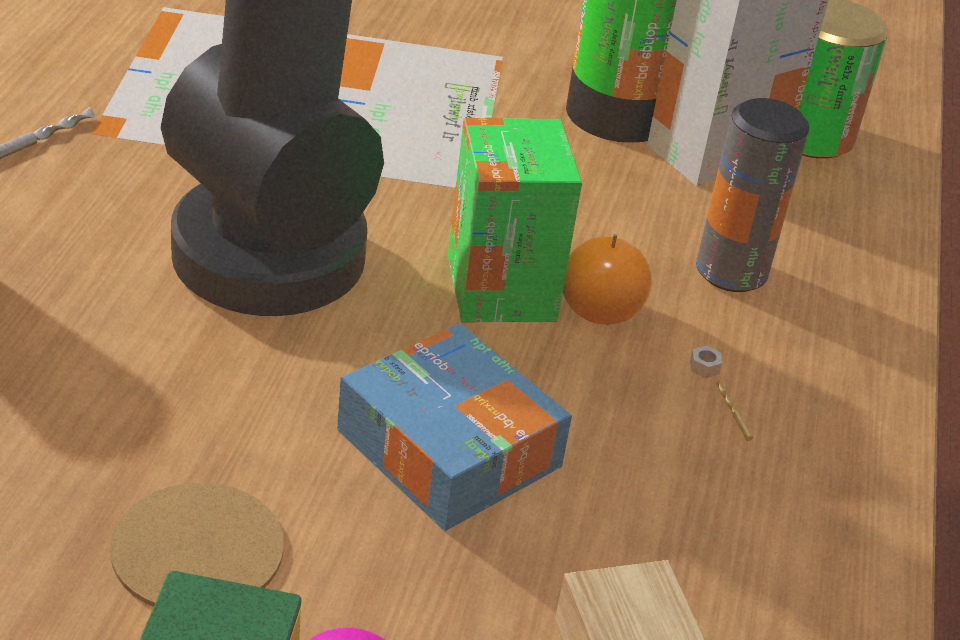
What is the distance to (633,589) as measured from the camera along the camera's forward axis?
837mm

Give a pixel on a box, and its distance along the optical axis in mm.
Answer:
(452, 424), 916 mm

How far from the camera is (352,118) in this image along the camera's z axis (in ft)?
3.245

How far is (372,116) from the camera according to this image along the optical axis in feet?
4.111

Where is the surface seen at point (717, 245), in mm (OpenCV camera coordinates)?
(167, -52, 1101)

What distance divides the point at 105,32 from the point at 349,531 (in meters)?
0.597

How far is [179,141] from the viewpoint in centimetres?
102.2

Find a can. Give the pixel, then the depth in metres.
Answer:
(841, 77), 1.224 metres

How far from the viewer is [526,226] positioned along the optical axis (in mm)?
1016

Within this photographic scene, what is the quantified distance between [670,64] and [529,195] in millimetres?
265

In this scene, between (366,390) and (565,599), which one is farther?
(366,390)

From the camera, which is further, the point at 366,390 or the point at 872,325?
the point at 872,325

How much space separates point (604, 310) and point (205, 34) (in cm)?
48.4

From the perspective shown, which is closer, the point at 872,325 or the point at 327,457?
the point at 327,457

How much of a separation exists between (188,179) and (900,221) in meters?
0.546

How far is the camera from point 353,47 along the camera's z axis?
133.6cm

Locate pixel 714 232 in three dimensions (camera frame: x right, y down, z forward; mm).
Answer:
(165, -61, 1099)

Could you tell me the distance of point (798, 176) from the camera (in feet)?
4.106

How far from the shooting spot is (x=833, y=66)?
4.000 ft
